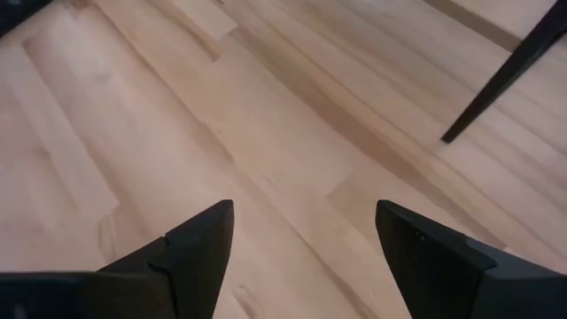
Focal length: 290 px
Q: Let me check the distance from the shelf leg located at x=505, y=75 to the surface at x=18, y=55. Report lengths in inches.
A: 26.1 in
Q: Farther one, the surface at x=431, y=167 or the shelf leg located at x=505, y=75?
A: the surface at x=431, y=167
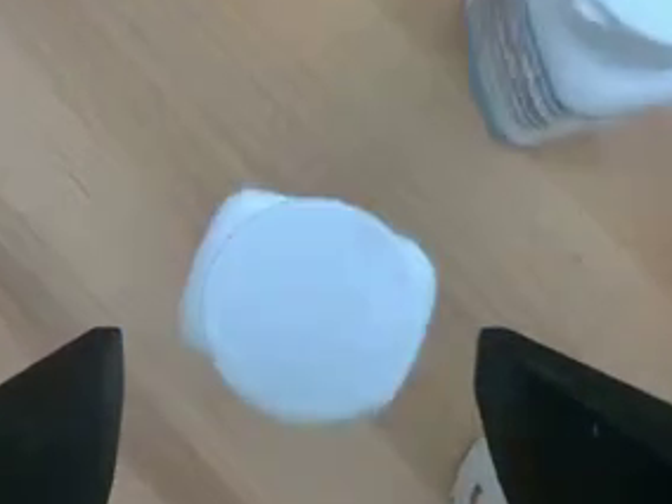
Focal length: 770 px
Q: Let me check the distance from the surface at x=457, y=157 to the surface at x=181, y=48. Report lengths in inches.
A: 3.4 in
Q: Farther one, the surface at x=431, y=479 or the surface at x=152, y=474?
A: the surface at x=152, y=474
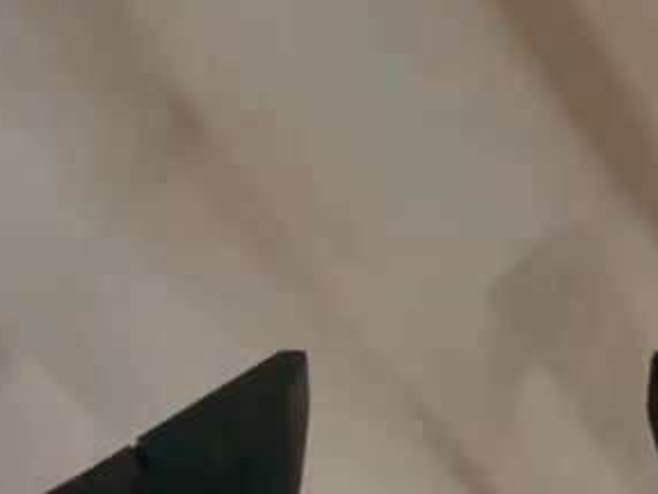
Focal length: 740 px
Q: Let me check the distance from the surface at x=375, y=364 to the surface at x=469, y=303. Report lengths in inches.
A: 1.7 in
